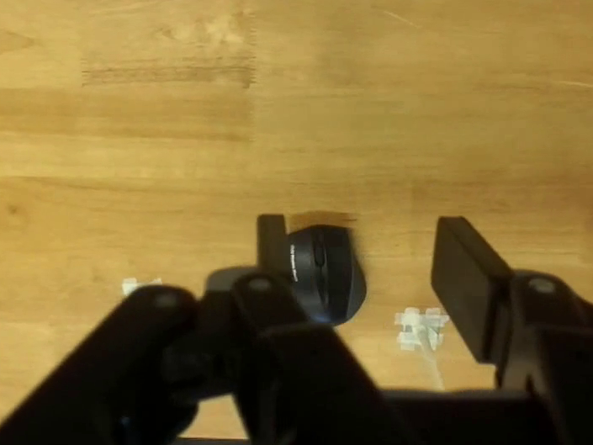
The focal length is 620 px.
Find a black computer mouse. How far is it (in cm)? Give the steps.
Position in the image: (327, 272)
Opposite edges: (310, 227), (341, 323)
Span in the image = sqrt((341 - 310)**2 + (323 - 227)**2) = 101 px
Actual span ~ 8.9 cm
Distance = focal length * actual span / span in the image = 620 * 8.9 / 101 = 54.6 cm
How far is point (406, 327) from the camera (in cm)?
56.6
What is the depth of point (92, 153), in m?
0.508
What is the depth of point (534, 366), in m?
0.094
